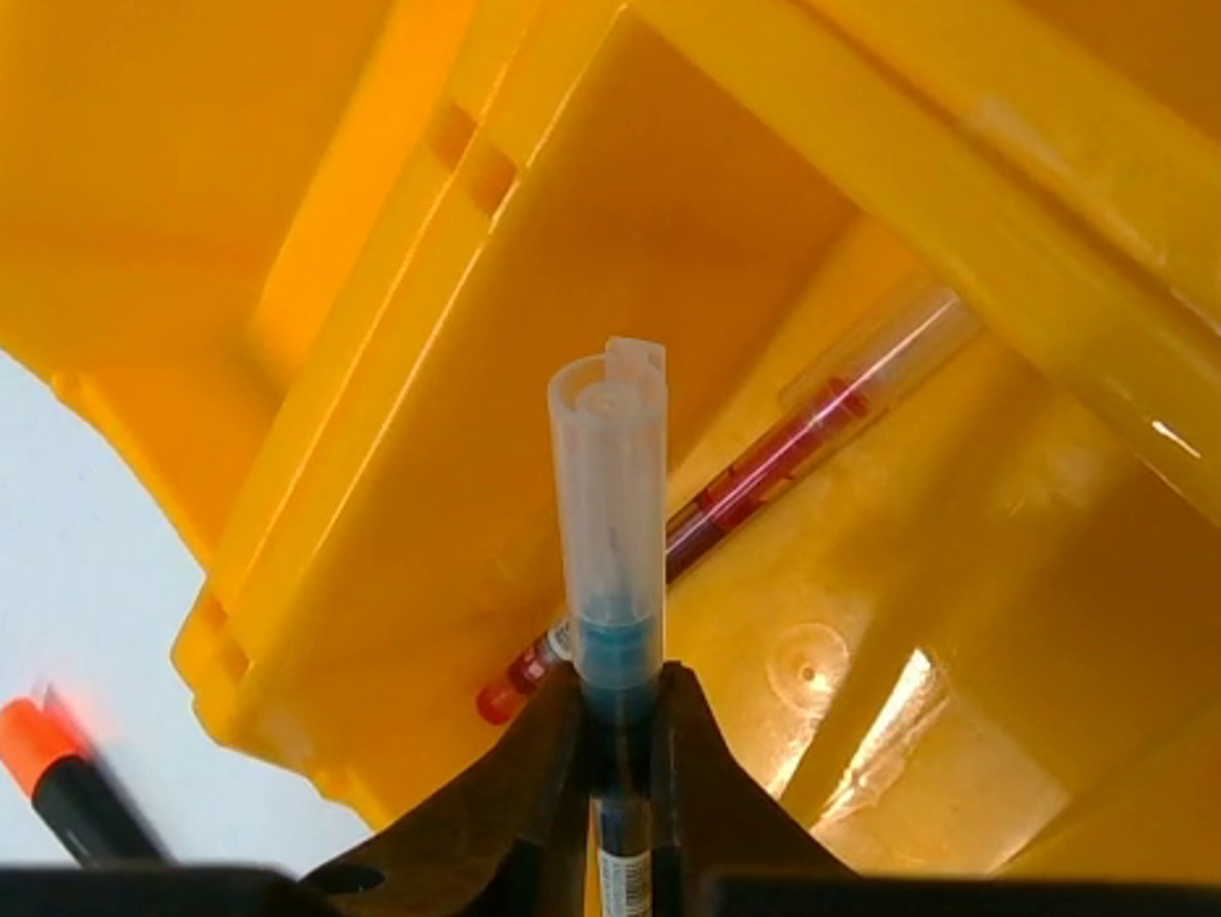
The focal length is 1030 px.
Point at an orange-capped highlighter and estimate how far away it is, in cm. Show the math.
Location: (74, 797)
Endpoints: (39, 816), (100, 771)
Size in the image = √((100 − 39)² + (816 − 771)²) = 76 px
Physical size ≈ 2.4 cm
Depth = focal length × physical size / size in the image = 1030 × 2.4 / 76 = 32.5 cm
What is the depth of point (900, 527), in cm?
17.7
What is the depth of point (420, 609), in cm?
19.5
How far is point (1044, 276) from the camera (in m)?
0.09
